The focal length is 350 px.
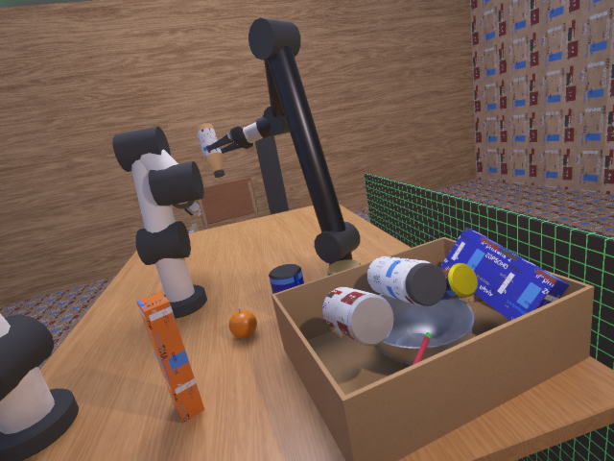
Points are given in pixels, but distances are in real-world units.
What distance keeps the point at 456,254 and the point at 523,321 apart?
199 millimetres

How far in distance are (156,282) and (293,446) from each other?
836 mm

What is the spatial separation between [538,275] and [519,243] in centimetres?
41.1

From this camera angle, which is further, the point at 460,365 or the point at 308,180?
the point at 308,180

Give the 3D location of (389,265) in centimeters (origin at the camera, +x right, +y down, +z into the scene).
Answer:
(13.8, 5.9, 58.7)

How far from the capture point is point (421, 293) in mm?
518

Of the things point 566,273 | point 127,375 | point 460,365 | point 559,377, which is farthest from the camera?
point 566,273

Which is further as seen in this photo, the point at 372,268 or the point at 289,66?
the point at 289,66

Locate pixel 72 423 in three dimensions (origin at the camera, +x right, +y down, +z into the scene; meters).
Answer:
(-0.394, 0.323, 0.587)

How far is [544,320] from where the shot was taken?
471 millimetres

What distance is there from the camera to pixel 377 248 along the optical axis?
1.09 meters

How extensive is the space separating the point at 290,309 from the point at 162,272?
0.40 meters

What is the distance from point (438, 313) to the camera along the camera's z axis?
2.130 feet

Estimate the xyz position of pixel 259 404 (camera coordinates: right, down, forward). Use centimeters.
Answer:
(-7.6, 27.8, 55.7)

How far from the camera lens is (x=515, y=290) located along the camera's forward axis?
53.6 cm

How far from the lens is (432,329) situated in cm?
64.3

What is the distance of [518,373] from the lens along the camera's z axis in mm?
476

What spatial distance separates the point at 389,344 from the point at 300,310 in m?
0.20

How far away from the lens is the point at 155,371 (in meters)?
0.69

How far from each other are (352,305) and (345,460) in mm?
191

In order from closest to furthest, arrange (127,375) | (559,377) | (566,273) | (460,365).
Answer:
(460,365), (559,377), (127,375), (566,273)

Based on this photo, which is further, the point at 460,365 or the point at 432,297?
the point at 432,297

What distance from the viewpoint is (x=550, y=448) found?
3.085 ft
